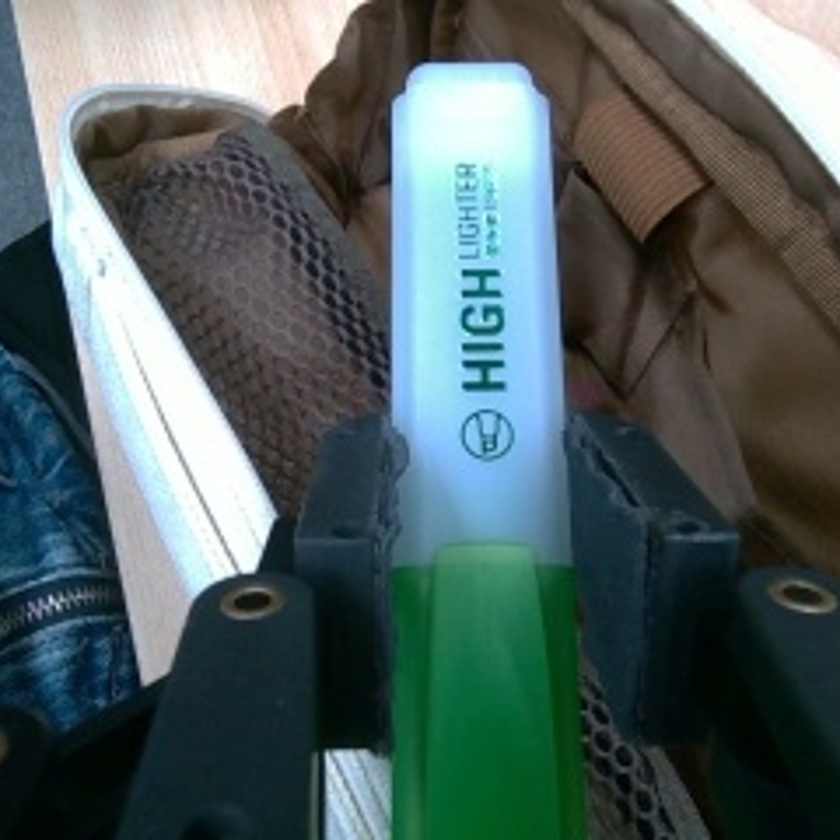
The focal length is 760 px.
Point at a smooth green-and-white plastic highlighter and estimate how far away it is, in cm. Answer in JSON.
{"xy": [481, 582], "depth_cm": 8.4}
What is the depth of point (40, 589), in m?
0.224
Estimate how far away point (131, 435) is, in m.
0.138
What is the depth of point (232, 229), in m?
0.159
